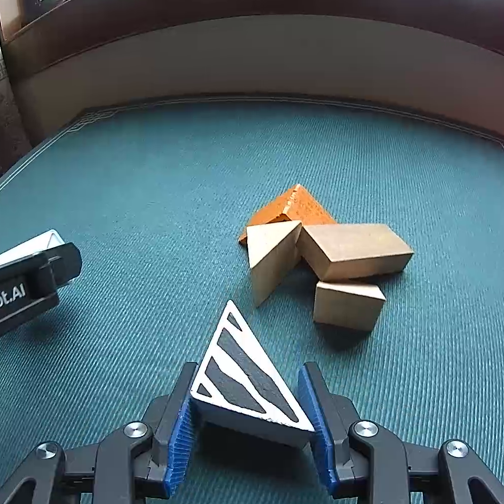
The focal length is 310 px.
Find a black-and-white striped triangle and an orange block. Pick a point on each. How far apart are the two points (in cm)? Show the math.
Black-and-white striped triangle: at (239, 391), depth ≈ 9.6 cm
Orange block: at (295, 203), depth ≈ 16.6 cm
Offset across the image ≈ 8.4 cm
Depth offset = 16.6 - 9.6 = 7.0 cm
Total distance = √(offset across the image² + depth offset²) = √(8.4² + 7.0²) = 10.9 cm
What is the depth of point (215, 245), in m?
0.184
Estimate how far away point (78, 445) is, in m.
0.112
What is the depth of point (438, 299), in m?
0.149
